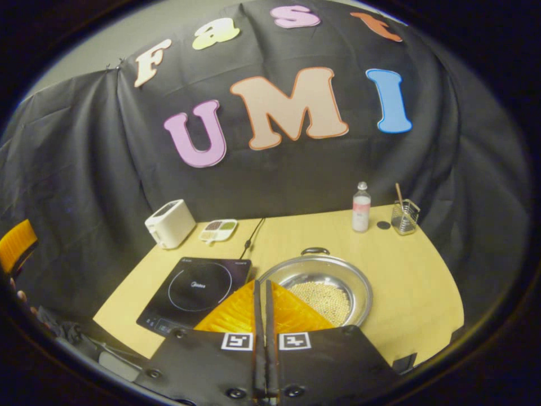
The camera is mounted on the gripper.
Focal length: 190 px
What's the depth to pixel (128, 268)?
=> about 71.9 centimeters
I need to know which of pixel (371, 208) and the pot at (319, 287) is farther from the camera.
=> pixel (371, 208)
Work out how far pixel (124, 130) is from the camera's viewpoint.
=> about 55.3 centimeters
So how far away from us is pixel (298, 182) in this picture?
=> about 69.9 centimeters
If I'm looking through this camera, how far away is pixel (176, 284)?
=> about 40.9 centimeters
